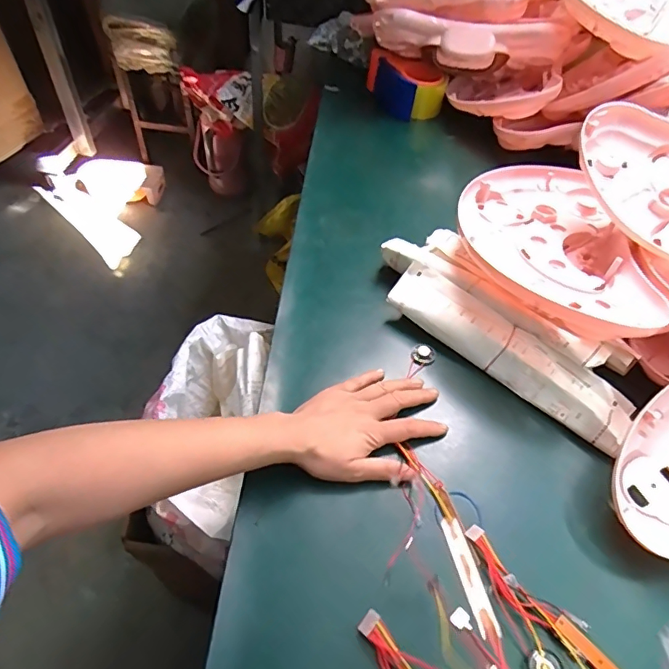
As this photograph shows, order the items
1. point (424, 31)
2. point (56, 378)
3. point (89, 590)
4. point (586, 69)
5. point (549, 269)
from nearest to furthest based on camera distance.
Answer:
point (549, 269)
point (424, 31)
point (586, 69)
point (89, 590)
point (56, 378)

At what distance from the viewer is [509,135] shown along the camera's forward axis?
2.742ft

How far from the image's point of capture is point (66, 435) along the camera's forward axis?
35.5 centimetres

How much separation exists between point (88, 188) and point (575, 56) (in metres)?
1.657

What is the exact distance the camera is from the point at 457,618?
1.350 ft

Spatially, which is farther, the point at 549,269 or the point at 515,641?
the point at 549,269

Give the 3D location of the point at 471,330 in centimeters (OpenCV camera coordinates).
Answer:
(15.9, -0.5, 56.8)

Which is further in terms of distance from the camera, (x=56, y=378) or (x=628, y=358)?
(x=56, y=378)

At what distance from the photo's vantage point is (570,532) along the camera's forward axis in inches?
18.74

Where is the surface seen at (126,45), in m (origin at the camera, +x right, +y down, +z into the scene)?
(-0.712, -0.991, 1.681)

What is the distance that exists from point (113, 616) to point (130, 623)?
1.72 inches

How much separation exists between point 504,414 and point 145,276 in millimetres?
1517

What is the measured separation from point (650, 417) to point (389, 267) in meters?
0.343

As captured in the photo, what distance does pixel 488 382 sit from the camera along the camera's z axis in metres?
0.576

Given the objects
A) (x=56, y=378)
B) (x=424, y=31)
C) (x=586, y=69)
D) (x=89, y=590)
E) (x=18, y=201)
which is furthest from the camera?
(x=18, y=201)

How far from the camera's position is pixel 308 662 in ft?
1.287

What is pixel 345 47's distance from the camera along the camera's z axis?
3.514 feet

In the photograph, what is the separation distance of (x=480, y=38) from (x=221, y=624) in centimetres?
93.4

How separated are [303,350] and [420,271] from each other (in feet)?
0.567

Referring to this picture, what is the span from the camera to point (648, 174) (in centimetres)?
59.5

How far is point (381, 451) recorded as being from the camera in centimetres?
50.0

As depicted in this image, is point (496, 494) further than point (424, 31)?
No

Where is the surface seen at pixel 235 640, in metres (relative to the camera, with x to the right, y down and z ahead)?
(-0.079, 0.246, 0.394)
